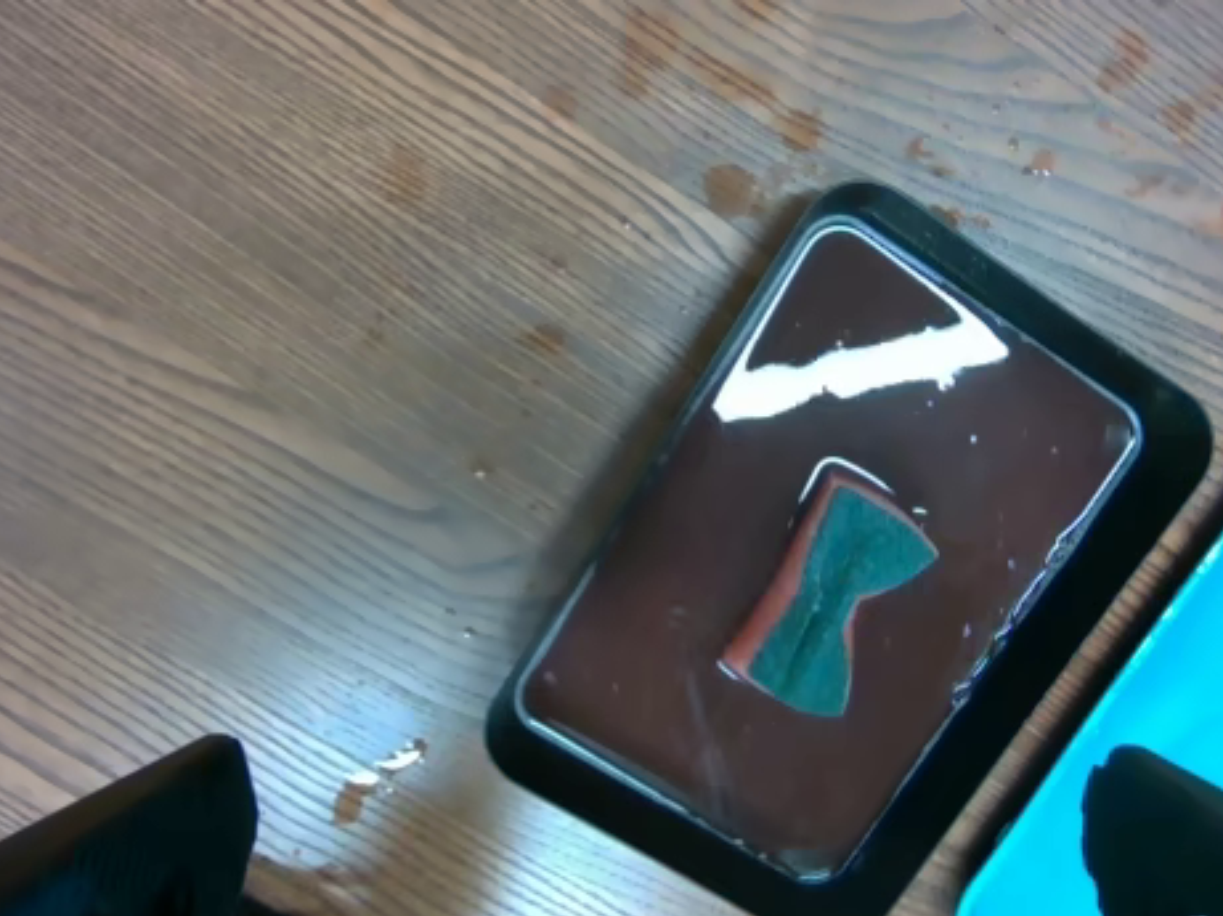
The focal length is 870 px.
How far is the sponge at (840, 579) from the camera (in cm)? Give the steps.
Actual span ≈ 9.9 cm
Endpoints: (774, 694), (888, 497)
Span in the image = sqrt((888 - 774)^2 + (694 - 497)^2) = 228 px
Distance = focal length * actual span / span in the image = 870 * 9.9 / 228 = 37.8 cm
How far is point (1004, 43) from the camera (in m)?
0.343
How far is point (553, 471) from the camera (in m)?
0.362
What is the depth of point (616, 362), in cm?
35.6
